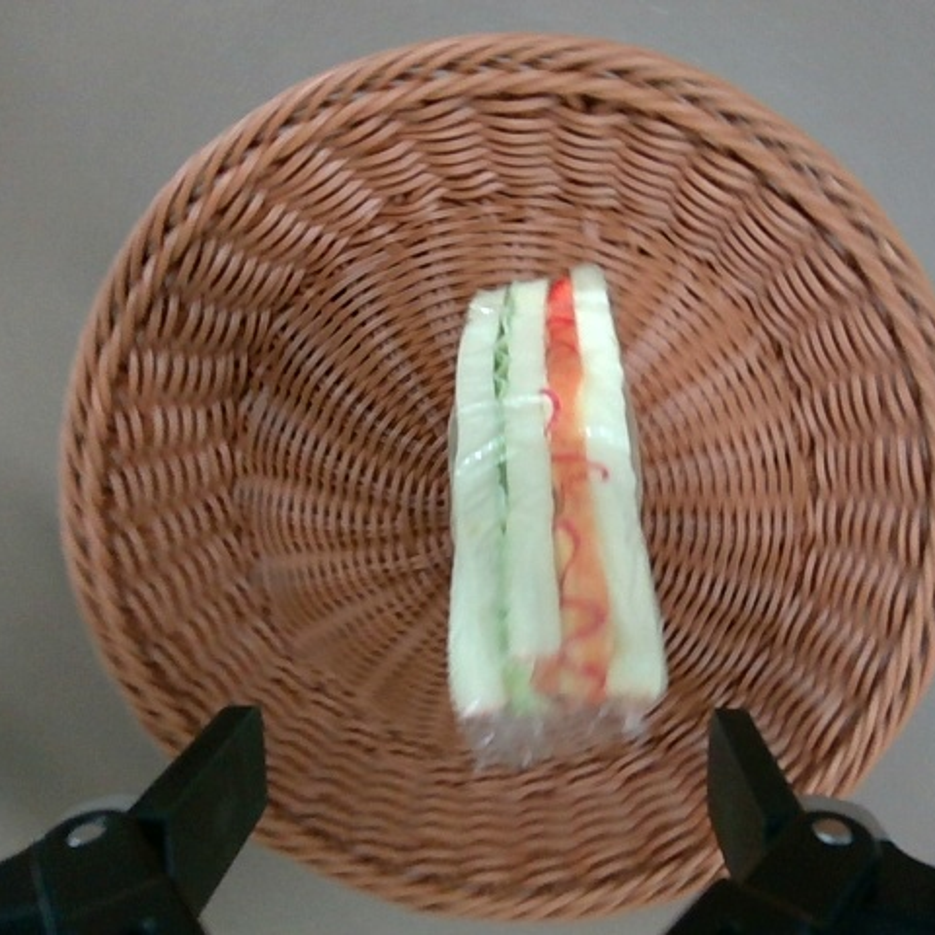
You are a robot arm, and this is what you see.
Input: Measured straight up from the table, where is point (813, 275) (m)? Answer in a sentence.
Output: It's 0.036 metres up.
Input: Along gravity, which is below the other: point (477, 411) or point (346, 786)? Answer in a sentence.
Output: It's point (346, 786).
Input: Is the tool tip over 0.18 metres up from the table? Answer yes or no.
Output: no
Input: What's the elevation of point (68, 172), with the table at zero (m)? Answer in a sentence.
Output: Its height is 0.000 metres.
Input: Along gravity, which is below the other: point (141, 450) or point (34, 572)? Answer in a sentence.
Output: It's point (34, 572).
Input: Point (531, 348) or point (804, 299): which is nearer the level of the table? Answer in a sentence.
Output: It's point (804, 299).
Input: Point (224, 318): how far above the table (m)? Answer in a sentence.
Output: Its height is 0.027 metres.
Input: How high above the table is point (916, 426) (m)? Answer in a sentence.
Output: It's 0.045 metres up.
